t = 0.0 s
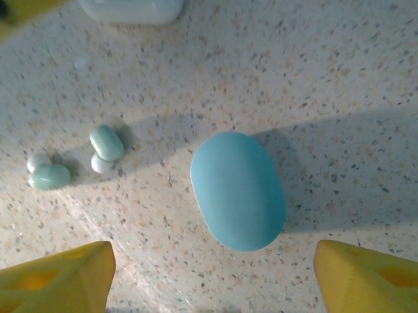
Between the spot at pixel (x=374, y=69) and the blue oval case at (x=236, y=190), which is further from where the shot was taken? The spot at pixel (x=374, y=69)
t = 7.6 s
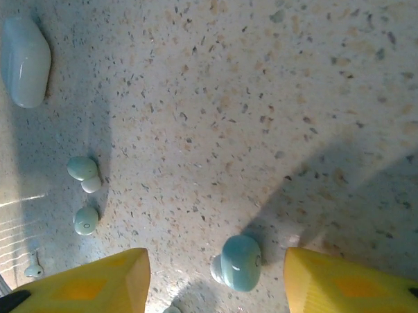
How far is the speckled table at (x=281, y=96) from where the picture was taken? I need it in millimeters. 87 millimeters
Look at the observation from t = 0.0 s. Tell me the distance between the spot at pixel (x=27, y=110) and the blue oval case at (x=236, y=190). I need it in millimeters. 141 millimeters
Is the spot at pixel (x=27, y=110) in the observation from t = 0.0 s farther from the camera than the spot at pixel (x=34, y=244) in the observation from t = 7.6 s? No
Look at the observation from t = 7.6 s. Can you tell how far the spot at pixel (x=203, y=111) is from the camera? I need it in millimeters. 110 millimeters
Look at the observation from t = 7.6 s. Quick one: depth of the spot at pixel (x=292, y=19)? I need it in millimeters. 80 millimeters
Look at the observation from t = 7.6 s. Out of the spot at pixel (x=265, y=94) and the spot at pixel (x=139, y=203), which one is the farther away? The spot at pixel (x=139, y=203)
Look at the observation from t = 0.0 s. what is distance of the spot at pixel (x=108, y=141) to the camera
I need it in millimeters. 142 millimeters
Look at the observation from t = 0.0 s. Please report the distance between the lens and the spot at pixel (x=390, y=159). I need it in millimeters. 140 millimeters
